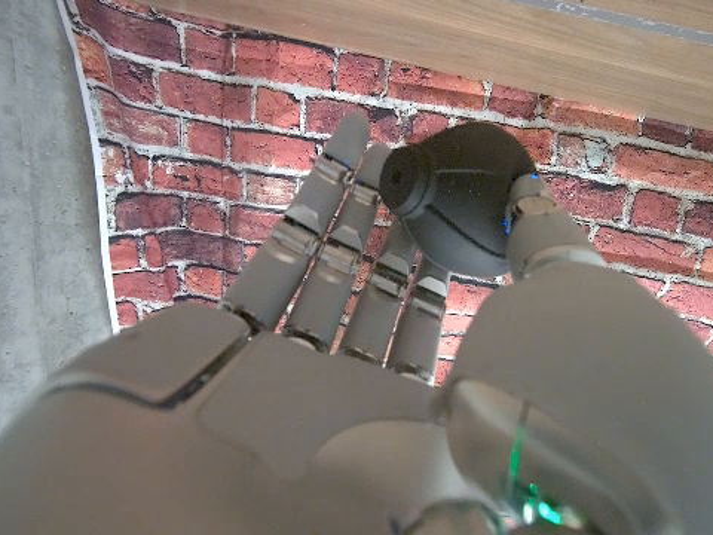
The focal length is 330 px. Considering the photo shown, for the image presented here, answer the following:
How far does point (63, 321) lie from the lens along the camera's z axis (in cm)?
59.3

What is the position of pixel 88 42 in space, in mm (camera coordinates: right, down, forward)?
(-395, -308, 533)

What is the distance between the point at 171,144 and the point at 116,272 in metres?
0.241

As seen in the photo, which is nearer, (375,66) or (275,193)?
(375,66)

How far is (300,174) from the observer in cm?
65.8

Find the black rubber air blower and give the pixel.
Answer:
(456, 195)

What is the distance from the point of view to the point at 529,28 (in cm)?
36.7

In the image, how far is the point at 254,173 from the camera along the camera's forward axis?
0.661 metres

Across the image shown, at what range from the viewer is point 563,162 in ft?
1.822

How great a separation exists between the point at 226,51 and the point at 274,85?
0.105 m

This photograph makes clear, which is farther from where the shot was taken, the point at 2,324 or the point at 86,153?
the point at 86,153

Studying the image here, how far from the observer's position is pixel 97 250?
63.2 cm

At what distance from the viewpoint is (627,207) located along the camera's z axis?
1.795 ft

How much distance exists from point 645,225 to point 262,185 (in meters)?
0.703

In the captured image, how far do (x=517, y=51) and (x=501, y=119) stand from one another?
0.162 metres

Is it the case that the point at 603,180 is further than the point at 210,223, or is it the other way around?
the point at 210,223

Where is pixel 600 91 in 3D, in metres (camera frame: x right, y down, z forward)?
(0.375, -0.248, 0.486)

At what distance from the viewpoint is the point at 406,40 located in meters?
0.482
